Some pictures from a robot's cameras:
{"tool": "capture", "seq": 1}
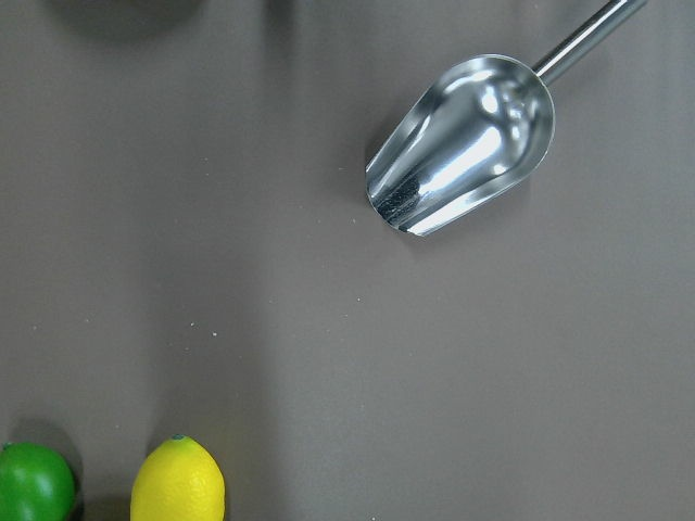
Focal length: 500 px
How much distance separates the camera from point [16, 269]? 39.5 centimetres
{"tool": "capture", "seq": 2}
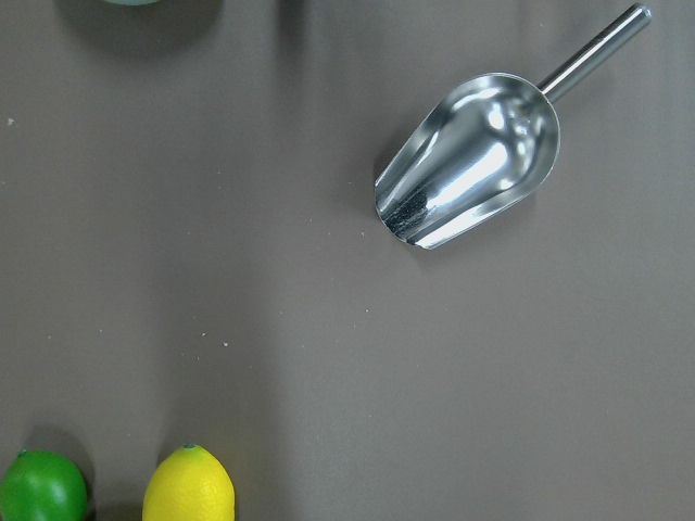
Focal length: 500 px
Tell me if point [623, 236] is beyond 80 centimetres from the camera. no
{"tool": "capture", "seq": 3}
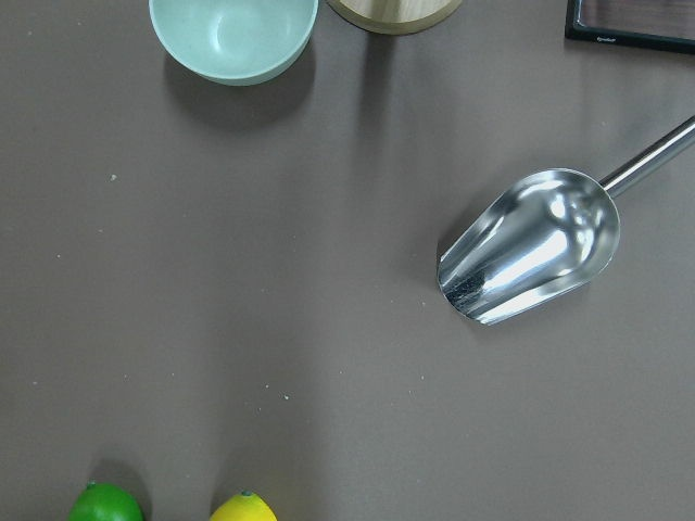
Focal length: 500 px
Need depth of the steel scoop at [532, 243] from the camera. 41.2 centimetres
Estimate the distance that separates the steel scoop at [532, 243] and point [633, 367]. 14.3 centimetres
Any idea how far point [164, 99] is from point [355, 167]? 18.3 centimetres
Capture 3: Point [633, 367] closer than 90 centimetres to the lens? yes
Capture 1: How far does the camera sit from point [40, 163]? 39.3 centimetres
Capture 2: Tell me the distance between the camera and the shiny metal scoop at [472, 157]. 38.6 centimetres
